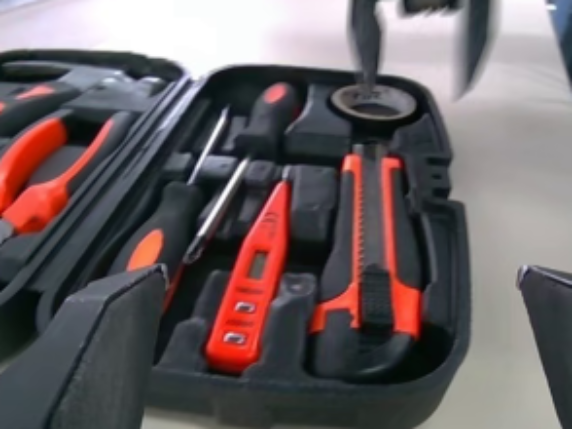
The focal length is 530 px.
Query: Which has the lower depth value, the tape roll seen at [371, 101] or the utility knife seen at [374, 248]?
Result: The utility knife.
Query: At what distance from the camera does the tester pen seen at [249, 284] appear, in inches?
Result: 7.4 inches.
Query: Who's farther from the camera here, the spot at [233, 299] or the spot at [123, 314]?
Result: The spot at [233, 299].
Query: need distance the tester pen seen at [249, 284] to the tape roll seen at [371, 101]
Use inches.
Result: 6.8 inches.
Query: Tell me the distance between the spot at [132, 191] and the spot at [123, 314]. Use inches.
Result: 6.2 inches.
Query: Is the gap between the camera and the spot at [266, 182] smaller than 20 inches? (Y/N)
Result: Y.
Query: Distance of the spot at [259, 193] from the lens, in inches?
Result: 9.5 inches.
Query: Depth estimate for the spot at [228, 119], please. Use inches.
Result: 12.4 inches.
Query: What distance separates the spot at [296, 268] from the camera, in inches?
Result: 8.5 inches.
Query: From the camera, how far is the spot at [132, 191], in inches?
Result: 9.0 inches.
